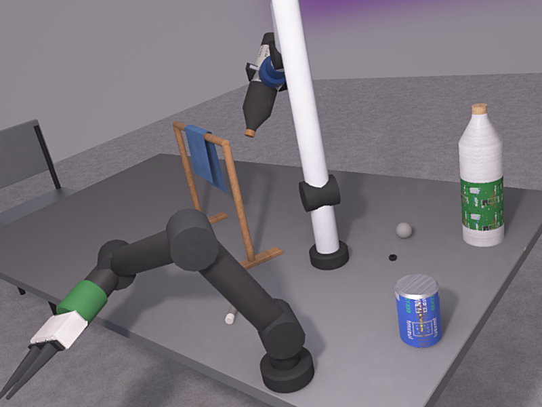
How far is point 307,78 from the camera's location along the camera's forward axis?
3.601ft

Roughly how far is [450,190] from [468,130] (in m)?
0.391

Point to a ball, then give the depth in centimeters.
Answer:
(404, 230), 127.5 centimeters

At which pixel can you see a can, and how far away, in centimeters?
(419, 311), 90.3 centimeters

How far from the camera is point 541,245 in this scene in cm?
241.6

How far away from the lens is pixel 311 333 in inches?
40.64

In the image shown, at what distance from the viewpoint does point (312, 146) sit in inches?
44.79

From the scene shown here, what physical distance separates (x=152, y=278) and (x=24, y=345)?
1441 millimetres

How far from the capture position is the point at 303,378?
0.892m

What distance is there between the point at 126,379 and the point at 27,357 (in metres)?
1.306

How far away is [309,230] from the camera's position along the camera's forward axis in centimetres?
143.1

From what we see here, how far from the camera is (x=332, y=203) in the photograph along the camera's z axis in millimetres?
1182

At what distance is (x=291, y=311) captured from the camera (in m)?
0.902

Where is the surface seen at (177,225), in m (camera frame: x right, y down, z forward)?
(-0.135, 0.032, 0.778)

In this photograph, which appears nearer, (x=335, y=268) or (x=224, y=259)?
(x=224, y=259)

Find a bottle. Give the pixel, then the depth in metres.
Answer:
(482, 180), 1.139 metres

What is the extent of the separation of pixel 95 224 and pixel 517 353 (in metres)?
1.482

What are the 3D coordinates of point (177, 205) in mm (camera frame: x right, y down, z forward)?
(-307, 6, 1773)

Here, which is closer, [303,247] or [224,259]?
[224,259]

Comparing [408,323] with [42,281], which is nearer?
[408,323]
